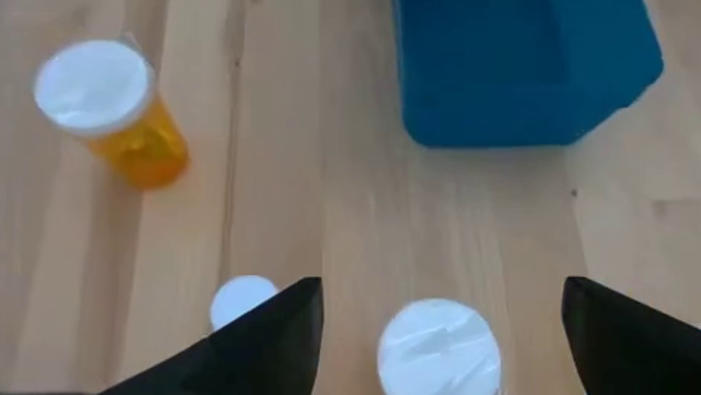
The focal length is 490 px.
end effector tip to the white cap near (438, 364) distance: 0.071 metres.
